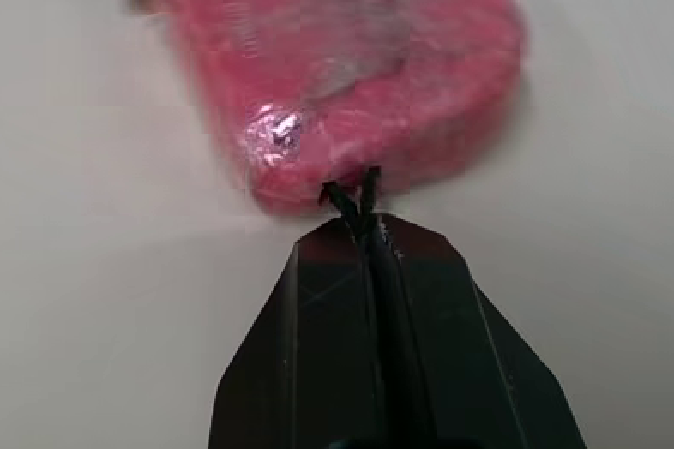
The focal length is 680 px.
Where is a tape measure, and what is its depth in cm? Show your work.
Position in the image: (343, 52)
Opposite edges: (193, 89), (518, 12)
Span in the image = √((518 - 193)² + (89 - 12)²) = 334 px
Actual span ≈ 5.6 cm
Distance from the camera = focal length · actual span / span in the image = 680 · 5.6 / 334 = 11.4 cm
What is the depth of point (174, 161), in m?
0.104
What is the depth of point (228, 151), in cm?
10.2
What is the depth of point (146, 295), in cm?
9.3
